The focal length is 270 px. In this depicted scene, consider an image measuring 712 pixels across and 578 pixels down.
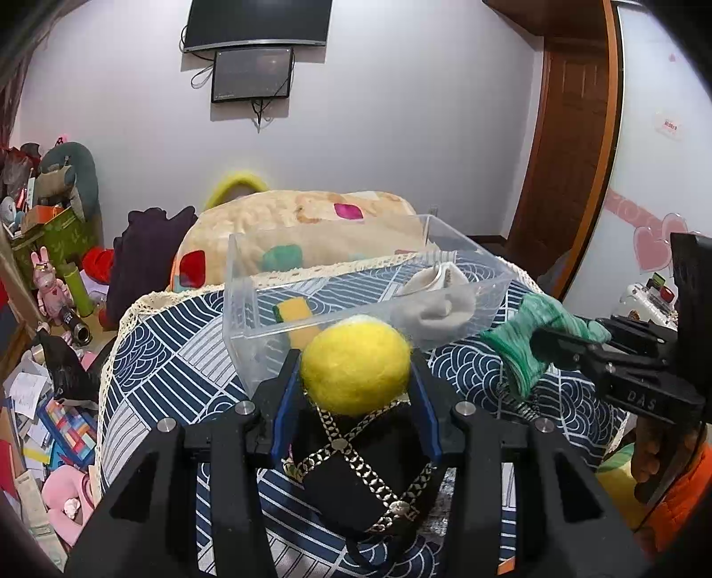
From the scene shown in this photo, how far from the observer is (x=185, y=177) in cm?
117.2

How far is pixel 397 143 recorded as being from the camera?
1484 mm

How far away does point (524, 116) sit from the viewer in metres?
1.61

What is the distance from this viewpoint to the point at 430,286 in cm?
23.0

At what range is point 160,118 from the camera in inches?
36.43

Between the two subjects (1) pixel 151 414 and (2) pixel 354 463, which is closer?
(2) pixel 354 463

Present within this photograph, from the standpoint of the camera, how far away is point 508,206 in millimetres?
2090

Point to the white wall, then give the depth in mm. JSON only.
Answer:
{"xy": [401, 134], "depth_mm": 1454}

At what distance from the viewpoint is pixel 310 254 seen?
0.32 m

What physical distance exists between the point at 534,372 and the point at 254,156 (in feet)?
4.91

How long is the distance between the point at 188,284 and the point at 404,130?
1470 millimetres

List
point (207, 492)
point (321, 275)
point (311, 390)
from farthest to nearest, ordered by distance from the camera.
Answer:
1. point (321, 275)
2. point (207, 492)
3. point (311, 390)

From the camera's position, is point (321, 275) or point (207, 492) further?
point (321, 275)

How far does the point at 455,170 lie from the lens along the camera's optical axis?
5.640 feet

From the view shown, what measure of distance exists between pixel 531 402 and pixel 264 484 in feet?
0.74

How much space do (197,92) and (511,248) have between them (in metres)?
2.58

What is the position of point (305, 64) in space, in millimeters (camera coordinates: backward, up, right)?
(-1049, 1150, -262)

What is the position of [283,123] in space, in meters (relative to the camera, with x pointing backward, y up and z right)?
(-1.213, 0.856, -0.384)
